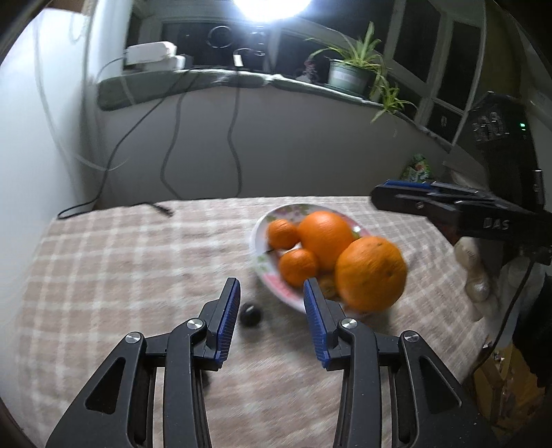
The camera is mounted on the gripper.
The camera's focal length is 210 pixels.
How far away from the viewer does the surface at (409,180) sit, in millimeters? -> Maybe 813 mm.
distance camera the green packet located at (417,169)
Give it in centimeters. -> Roughly 76.3 cm from the viewpoint.
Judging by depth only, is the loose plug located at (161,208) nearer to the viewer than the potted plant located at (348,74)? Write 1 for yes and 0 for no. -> 1
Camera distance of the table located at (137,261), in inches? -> I'd say 8.4 in.
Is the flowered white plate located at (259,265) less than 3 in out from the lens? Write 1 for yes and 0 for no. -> 0
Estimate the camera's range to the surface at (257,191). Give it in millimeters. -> About 664 mm.
